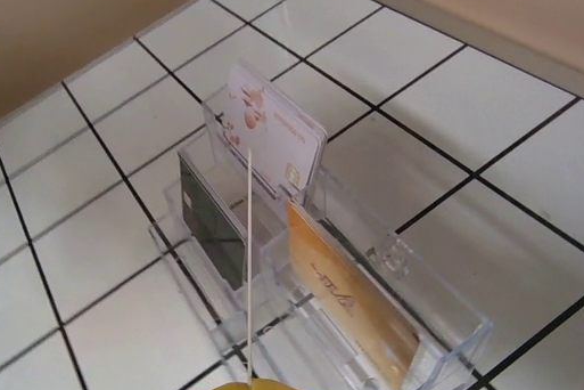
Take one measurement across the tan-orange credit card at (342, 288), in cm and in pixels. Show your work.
Physical span ~ 8.5 cm
Edge pixels: (289, 229), (410, 365)
Apparent span = sqrt((410 - 289)**2 + (365 - 229)**2) = 182 px
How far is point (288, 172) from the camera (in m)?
0.23
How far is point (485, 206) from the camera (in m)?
0.29
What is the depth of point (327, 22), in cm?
44.3
